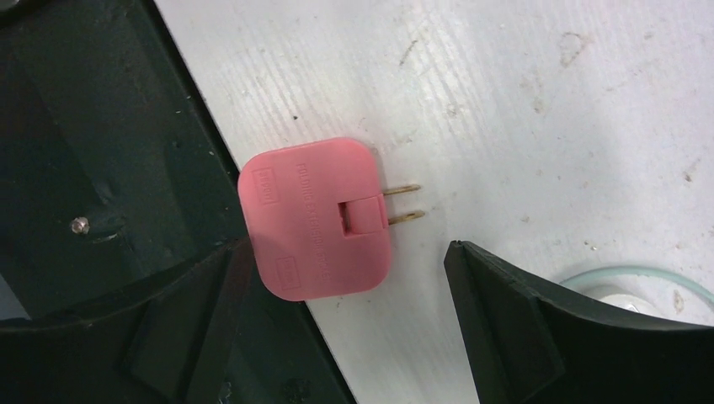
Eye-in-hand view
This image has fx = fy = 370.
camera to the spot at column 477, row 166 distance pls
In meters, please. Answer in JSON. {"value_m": 0.155}
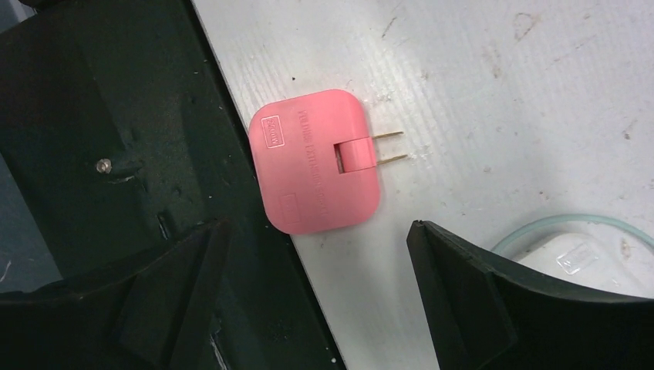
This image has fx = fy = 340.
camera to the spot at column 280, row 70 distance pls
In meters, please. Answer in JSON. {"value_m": 0.172}
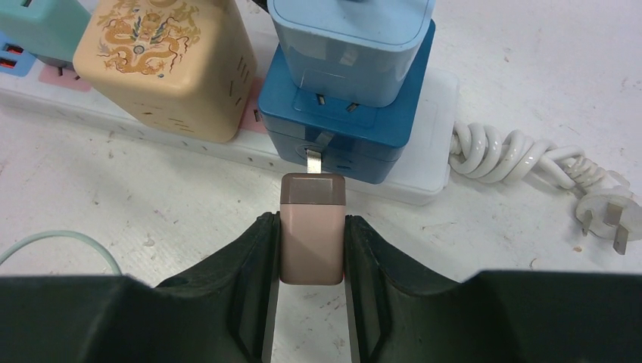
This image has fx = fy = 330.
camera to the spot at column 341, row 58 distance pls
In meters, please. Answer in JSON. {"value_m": 0.093}
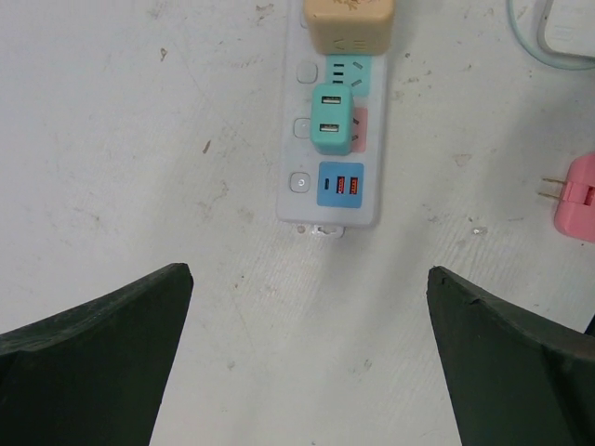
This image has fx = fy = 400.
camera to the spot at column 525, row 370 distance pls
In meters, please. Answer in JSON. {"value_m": 0.074}
